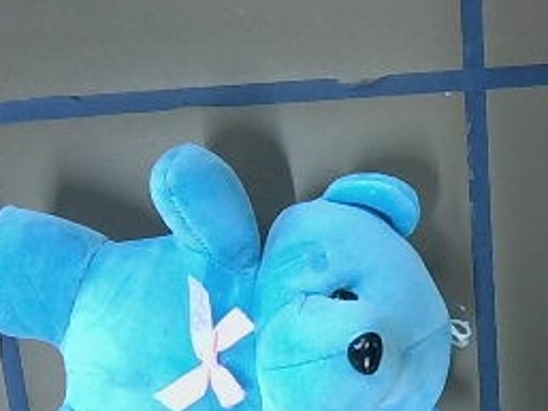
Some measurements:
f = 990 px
1. What's the spatial distance between the spot at x=534, y=292 and the spot at x=414, y=143, in inches? Round it. Leave out the unit.
4
2. What's the distance between the spot at x=299, y=69 and the spot at x=47, y=169, in inches? Round it. Leave out the unit.
5
3. Where along the depth axis is the spot at x=47, y=169, counting from the camera, in inches? Round it. Leave out the unit.
20
